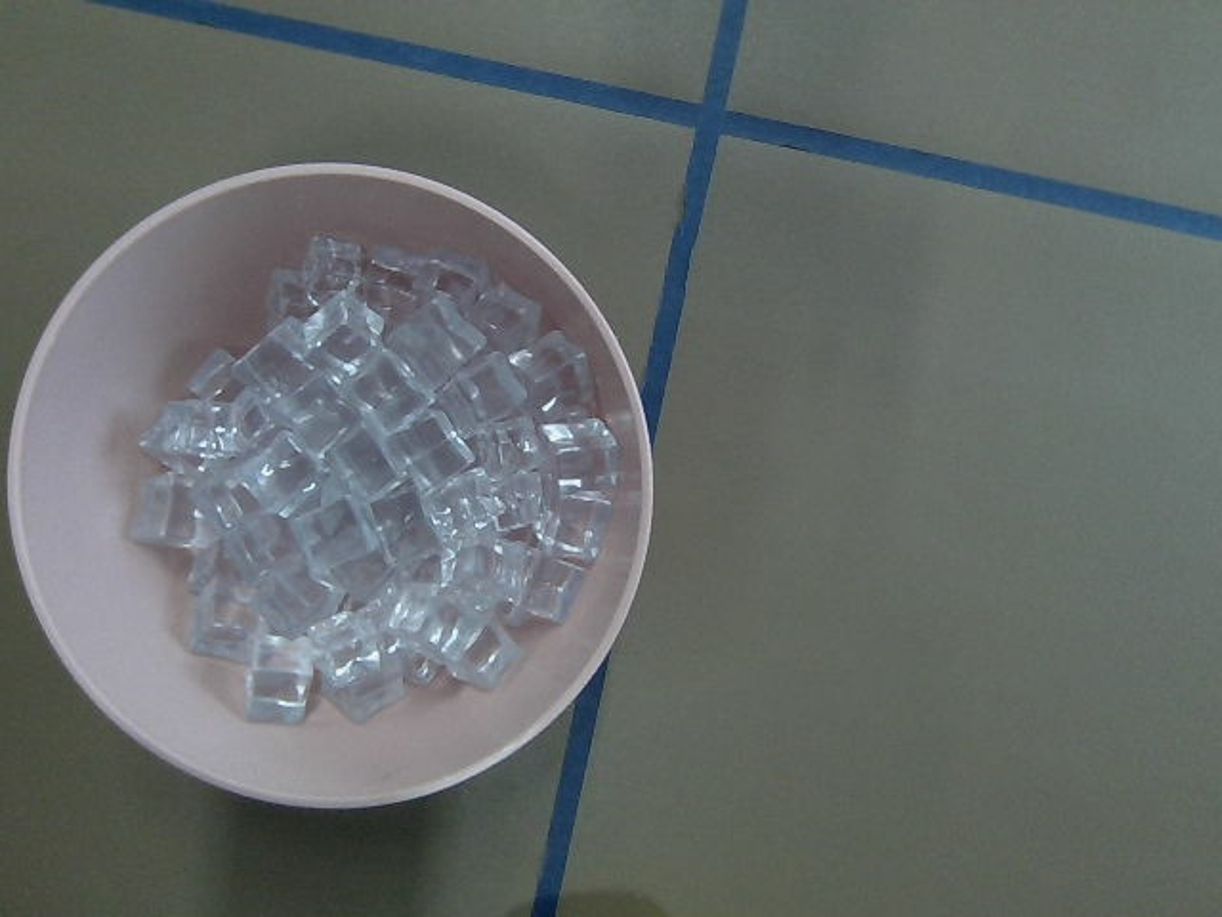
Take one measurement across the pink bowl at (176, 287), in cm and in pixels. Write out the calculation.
Actual size ≈ 20.0 cm
Edge pixels: (329, 165), (329, 807)
Apparent size = 807 − 165 = 642 px
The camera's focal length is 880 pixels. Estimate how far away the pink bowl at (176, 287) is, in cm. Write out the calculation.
Distance from the camera = focal length × actual size / apparent size = 880 × 20.0 / 642 = 27.4 cm
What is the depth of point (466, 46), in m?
0.367
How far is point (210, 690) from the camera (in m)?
0.312
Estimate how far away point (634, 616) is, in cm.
37.3
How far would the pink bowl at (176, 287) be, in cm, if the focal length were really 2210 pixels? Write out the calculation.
Distance from the camera = focal length × actual size / apparent size = 2210 × 20.0 / 642 = 68.8 cm
